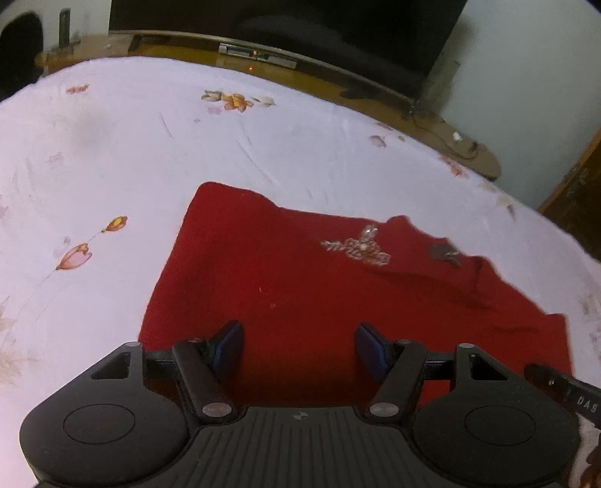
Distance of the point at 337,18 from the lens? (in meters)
~0.657 m
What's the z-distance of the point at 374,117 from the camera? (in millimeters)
~733 mm
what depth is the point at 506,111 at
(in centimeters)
~91.2 cm
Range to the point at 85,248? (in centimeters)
~15.9 cm
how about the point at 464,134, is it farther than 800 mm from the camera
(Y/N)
Y
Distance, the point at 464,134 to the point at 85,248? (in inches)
~53.4 in
